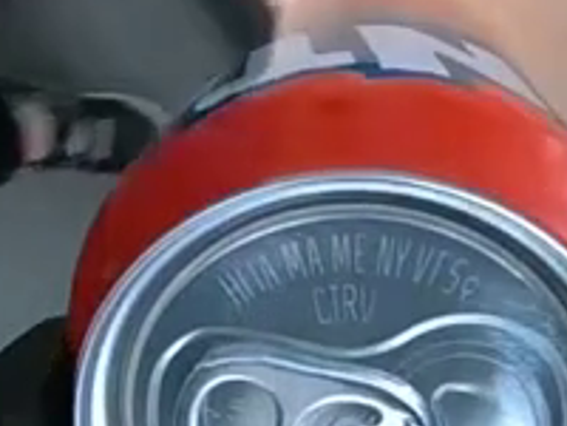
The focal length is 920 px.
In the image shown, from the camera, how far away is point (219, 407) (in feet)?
0.282

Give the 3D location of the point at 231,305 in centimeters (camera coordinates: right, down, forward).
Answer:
(-0.5, 0.8, 8.4)

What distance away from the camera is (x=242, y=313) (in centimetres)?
8.4

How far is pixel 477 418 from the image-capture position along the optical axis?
8.5 cm

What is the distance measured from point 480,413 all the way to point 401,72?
3.4cm

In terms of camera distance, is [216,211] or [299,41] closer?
[216,211]

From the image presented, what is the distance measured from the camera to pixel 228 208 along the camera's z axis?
8.3 centimetres

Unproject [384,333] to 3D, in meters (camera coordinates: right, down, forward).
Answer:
(0.009, 0.011, 0.084)

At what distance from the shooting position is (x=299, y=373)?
3.35 inches

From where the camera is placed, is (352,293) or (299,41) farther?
(299,41)

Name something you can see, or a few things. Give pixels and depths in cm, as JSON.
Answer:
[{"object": "red can", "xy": [358, 384], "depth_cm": 8.5}]

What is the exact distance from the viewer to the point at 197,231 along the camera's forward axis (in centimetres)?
8.3

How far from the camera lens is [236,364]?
0.085 metres

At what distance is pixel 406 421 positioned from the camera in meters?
0.086

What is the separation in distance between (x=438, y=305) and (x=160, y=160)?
0.031 meters

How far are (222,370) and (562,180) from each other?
0.036 metres

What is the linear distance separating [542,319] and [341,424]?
2.1 centimetres
